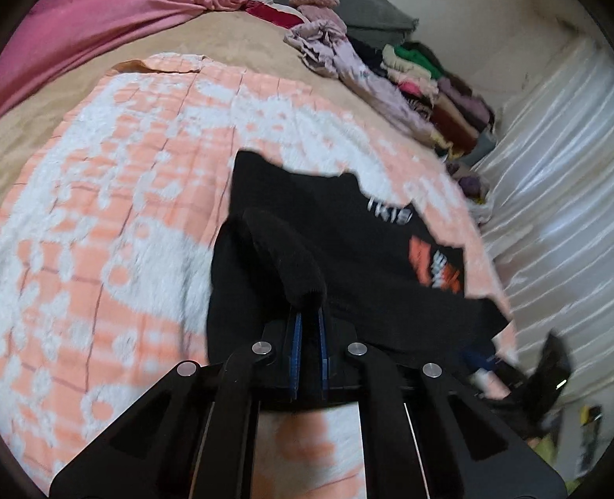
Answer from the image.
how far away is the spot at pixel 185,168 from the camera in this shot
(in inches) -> 7.9 inches.
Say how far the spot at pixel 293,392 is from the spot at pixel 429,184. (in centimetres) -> 61.9 centimetres.
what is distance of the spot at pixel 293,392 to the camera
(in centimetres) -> 6.1 centimetres.
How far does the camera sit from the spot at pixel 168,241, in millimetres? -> 159 millimetres.
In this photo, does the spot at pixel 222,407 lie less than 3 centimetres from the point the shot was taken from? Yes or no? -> No.
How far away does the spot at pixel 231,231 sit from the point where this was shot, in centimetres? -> 17.2 centimetres.
